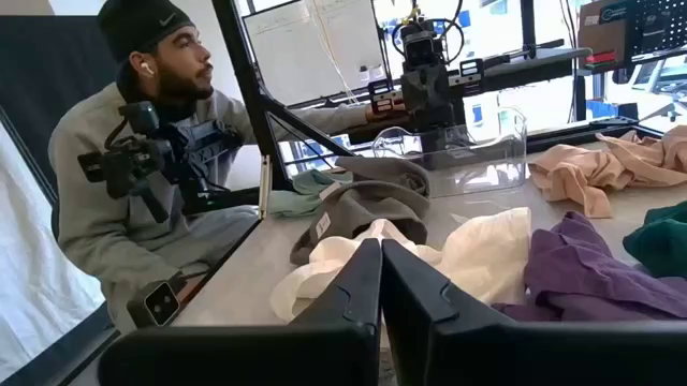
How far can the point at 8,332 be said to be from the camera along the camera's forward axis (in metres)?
1.56

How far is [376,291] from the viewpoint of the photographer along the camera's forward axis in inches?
2.81

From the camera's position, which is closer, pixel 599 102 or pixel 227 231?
pixel 227 231

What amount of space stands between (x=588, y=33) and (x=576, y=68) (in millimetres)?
1303

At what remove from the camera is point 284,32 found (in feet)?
10.29

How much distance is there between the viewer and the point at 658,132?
60.2cm

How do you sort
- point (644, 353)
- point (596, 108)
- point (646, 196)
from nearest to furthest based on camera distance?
point (644, 353) < point (646, 196) < point (596, 108)

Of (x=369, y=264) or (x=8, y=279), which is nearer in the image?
(x=369, y=264)

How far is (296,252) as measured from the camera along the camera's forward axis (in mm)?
470

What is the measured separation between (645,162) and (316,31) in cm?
307.6

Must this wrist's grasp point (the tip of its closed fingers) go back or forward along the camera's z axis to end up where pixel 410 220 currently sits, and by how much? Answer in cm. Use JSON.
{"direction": "forward", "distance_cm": 31.2}

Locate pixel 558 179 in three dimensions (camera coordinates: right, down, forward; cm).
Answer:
(28.0, -2.1, 46.5)

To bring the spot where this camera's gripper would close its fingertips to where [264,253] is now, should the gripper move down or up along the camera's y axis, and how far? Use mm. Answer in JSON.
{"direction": "down", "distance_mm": 74}

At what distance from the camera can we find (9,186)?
5.392 ft

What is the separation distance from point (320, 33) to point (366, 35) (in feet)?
1.36

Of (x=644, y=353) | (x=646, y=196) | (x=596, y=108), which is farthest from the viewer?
(x=596, y=108)

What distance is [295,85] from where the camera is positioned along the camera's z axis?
10.849 feet

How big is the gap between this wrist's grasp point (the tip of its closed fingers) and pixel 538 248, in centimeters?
23.6

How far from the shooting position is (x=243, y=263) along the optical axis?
541 mm

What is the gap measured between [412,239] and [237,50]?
0.54 m

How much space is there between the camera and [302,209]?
649mm

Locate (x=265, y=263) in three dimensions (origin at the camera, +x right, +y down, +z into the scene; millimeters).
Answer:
(-126, 102, 523)

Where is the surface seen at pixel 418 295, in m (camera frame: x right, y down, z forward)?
(0.014, 0.020, 0.069)

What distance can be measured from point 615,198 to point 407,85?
32.2 centimetres

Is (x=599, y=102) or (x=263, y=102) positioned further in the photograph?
(x=599, y=102)

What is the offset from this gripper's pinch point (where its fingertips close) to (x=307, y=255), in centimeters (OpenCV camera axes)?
(-6.6, 6.1, 35.0)

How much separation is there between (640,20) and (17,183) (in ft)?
10.86
